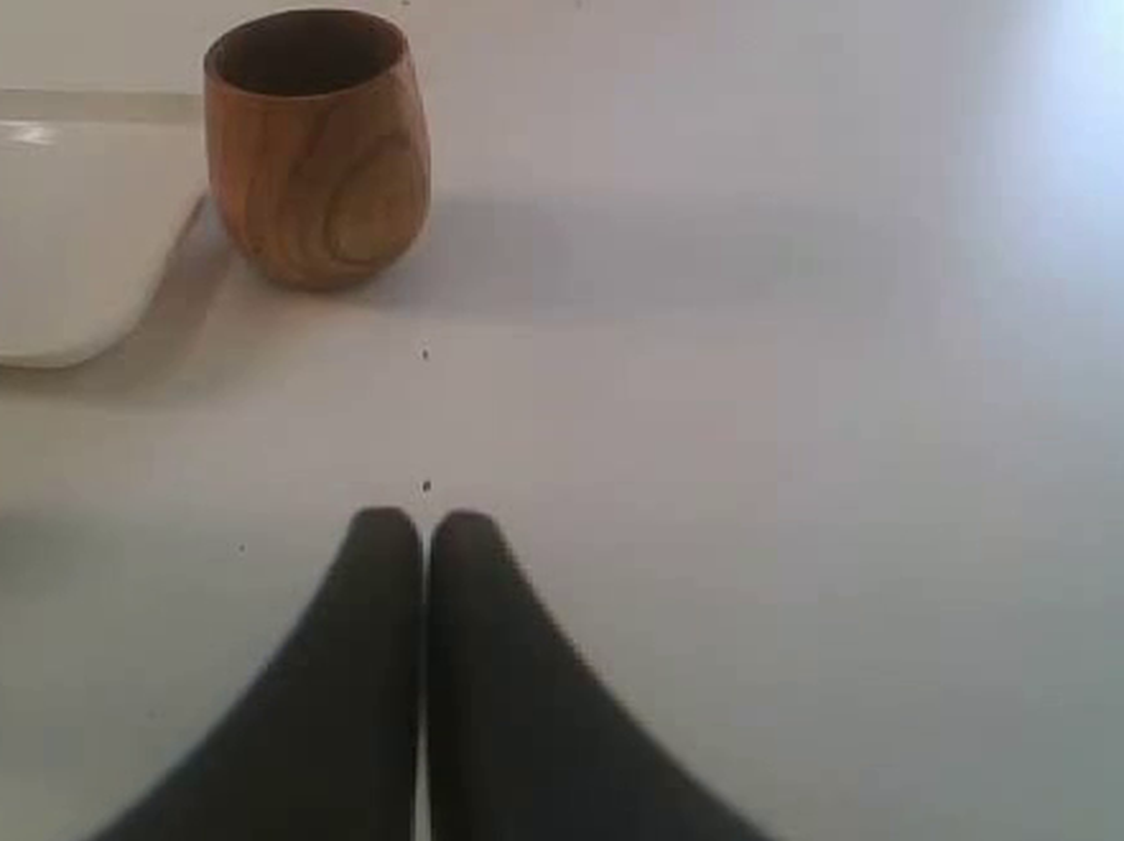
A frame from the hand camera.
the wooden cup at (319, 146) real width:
7.3 centimeters
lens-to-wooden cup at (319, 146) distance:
38.9 centimeters
